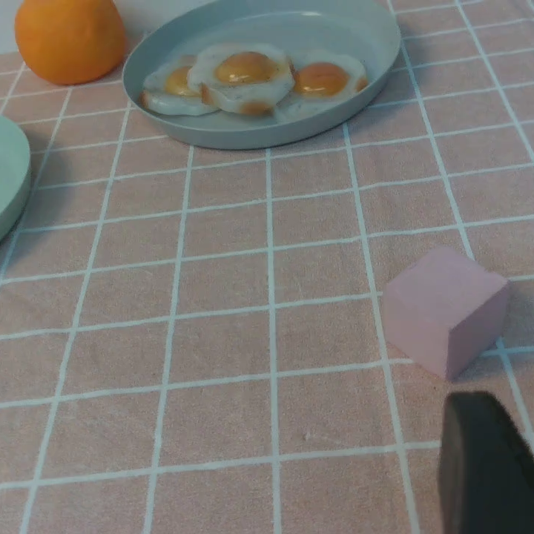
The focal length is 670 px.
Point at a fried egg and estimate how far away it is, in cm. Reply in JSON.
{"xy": [239, 73], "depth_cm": 42.8}
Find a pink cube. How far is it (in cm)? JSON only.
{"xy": [444, 302], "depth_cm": 25.4}
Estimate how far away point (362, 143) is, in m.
0.391
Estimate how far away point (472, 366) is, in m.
0.273
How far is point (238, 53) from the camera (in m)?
0.447
